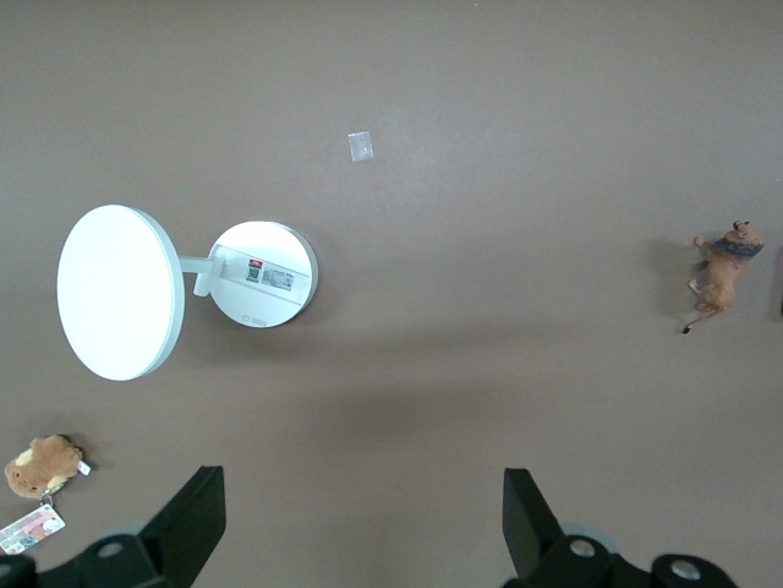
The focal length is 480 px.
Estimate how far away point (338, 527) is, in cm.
59.1
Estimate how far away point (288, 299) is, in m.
0.522
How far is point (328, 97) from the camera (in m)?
0.519
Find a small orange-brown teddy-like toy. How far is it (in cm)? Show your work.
Pixel: (43, 464)
Edge pixels: (28, 448), (60, 487)
Apparent size = √((60 - 28)² + (487 - 448)²) = 50 px
Real size ≈ 5.9 cm
Depth = focal length × real size / apparent size = 480 × 5.9 / 50 = 56.6 cm
